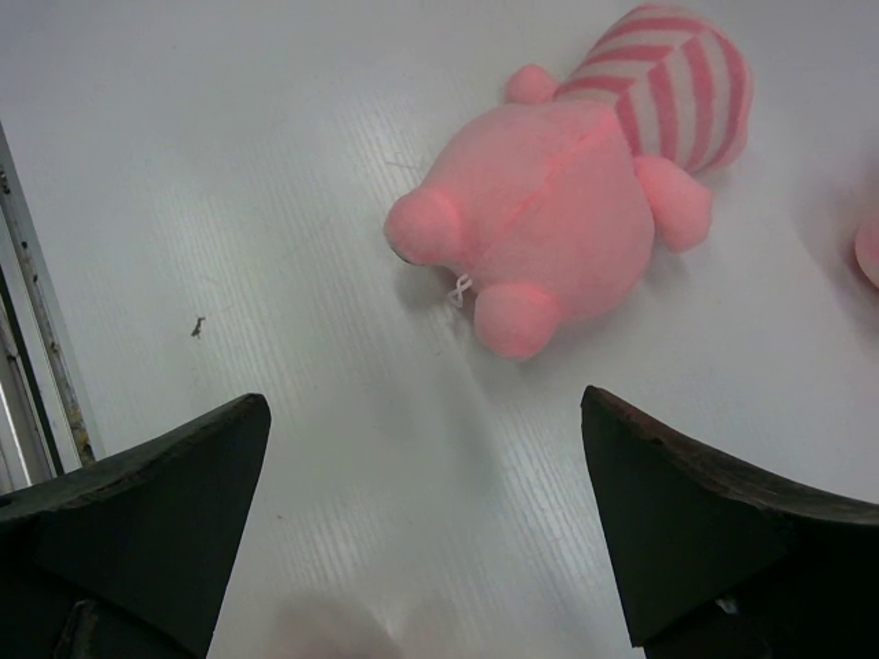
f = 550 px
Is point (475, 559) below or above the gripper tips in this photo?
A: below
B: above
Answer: A: below
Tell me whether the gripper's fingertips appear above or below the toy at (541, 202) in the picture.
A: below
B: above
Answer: A: below
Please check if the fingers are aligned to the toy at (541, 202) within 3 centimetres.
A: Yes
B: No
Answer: B: No
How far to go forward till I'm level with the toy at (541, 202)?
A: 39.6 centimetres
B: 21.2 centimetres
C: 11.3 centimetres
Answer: C: 11.3 centimetres
